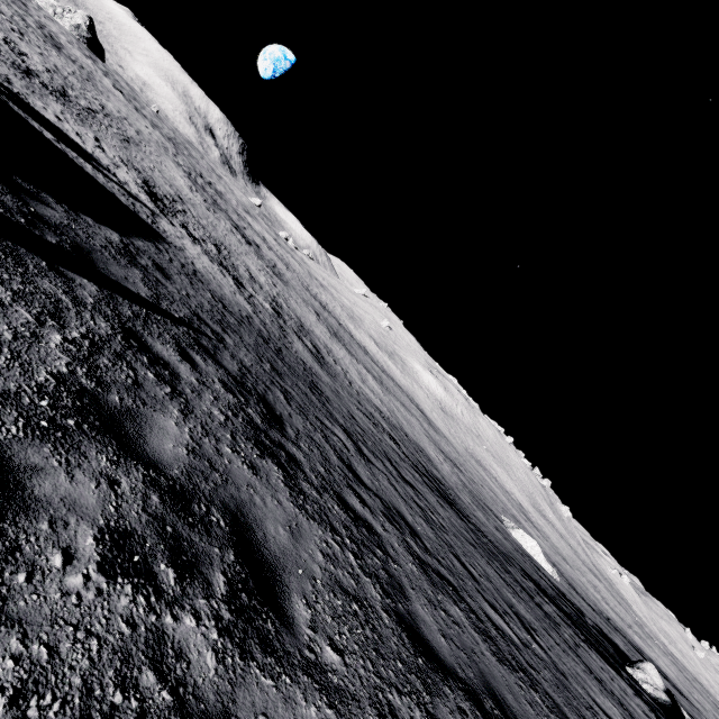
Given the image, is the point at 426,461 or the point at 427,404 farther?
the point at 427,404

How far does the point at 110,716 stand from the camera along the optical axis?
1568 mm

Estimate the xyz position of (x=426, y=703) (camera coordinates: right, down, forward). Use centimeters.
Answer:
(62, 318, 332)

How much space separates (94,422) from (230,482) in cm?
142

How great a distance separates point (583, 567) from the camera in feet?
220

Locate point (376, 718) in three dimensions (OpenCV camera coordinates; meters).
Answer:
(0.13, 2.71, 2.71)

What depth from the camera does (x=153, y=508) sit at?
2713 mm

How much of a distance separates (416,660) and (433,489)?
14017mm

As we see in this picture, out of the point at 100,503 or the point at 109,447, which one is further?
the point at 109,447

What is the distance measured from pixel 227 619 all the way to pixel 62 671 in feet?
3.37

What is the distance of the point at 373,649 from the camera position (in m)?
3.37

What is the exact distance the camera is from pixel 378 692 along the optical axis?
9.67 ft

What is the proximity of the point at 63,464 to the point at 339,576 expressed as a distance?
2.91 m

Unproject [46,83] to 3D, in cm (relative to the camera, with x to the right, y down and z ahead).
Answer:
(-1930, -1701, 2217)

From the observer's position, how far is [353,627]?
341 centimetres

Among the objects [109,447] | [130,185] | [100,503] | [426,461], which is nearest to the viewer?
[100,503]

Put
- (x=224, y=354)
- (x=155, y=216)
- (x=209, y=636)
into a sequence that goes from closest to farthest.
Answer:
1. (x=209, y=636)
2. (x=224, y=354)
3. (x=155, y=216)

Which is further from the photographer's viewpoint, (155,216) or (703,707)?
(703,707)

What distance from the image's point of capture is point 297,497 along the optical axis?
4.81 meters

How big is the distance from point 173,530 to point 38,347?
6.81ft

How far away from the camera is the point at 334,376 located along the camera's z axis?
22.8m

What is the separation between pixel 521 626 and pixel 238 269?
25237 millimetres

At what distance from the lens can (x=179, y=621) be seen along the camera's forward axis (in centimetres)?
215
